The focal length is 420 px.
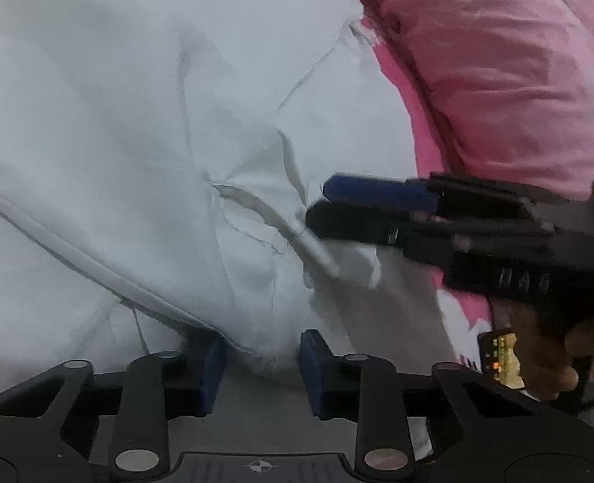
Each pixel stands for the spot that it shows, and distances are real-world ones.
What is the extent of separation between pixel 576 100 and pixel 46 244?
390mm

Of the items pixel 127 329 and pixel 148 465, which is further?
pixel 127 329

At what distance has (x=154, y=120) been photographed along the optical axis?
12.2 cm

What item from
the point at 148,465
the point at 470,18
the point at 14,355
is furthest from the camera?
the point at 470,18

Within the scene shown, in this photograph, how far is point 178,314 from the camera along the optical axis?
121mm

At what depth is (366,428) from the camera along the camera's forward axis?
0.070m

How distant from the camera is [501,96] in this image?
0.323 metres

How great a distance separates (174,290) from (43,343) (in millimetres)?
42

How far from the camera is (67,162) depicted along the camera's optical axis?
105 mm

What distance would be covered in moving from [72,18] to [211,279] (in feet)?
0.317

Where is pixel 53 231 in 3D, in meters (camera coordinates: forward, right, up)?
(0.099, -0.065, 0.003)

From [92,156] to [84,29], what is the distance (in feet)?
0.144

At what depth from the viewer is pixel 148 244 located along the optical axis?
0.117 metres

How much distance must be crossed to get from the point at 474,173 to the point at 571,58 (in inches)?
5.88

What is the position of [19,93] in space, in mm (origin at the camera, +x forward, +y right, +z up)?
(97, -79, 43)

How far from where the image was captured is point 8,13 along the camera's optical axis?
0.094m

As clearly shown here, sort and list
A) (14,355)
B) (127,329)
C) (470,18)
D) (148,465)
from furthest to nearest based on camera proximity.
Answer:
(470,18) > (127,329) > (14,355) > (148,465)

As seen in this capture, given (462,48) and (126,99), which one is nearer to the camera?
(126,99)

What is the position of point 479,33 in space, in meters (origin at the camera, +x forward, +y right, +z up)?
(0.307, 0.159, 0.177)

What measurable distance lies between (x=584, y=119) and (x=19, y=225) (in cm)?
40.0

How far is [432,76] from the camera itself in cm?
36.2

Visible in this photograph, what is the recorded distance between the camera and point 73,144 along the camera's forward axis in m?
0.107

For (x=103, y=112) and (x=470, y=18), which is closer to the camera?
(x=103, y=112)
